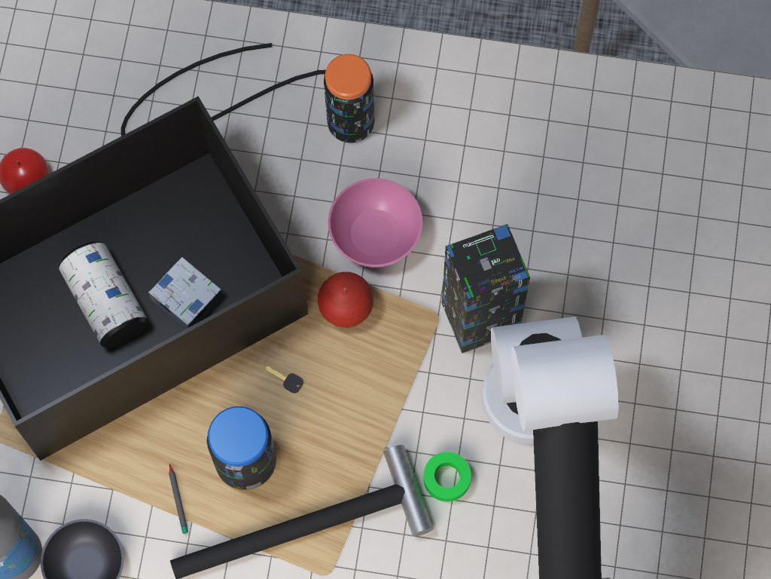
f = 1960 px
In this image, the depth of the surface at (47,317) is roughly 248 centimeters.
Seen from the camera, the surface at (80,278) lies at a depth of 243 centimeters.
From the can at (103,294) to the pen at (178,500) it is 27 centimeters.
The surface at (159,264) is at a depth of 250 centimeters.
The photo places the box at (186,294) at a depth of 246 centimeters.
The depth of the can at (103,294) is 242 centimeters.
